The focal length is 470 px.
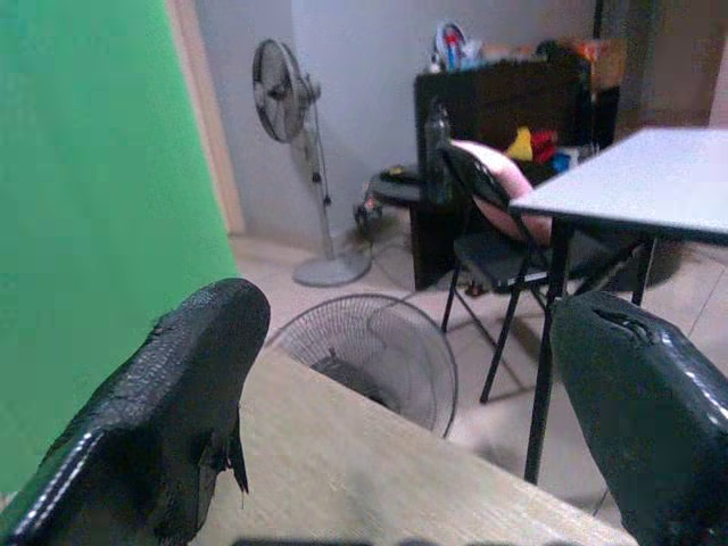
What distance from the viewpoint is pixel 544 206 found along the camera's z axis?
699 millimetres

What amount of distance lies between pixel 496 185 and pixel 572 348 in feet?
2.949

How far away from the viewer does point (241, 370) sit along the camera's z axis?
3.43 inches

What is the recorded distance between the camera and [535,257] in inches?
37.04

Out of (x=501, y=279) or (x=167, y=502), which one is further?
(x=501, y=279)

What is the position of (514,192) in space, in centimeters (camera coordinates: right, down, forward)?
(30.9, -16.7, 97.7)

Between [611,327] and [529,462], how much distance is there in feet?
2.855

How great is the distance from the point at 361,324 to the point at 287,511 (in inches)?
22.41

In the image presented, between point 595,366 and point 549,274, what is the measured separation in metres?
0.736

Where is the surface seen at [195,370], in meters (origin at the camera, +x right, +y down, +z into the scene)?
(-0.025, 0.014, 0.068)

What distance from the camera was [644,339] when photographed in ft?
0.234

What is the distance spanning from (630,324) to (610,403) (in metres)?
0.014

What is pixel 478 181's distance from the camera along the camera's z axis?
3.252 feet

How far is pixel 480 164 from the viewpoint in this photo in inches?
37.11

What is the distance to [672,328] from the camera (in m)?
0.072

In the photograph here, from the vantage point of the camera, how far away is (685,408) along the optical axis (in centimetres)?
6.2

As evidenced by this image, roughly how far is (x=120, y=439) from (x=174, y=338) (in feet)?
0.052

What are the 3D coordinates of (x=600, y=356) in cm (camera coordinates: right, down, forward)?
(4.0, 1.4, 7.9)

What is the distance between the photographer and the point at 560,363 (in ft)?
0.313

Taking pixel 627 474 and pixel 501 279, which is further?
pixel 501 279

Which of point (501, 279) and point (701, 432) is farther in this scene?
point (501, 279)
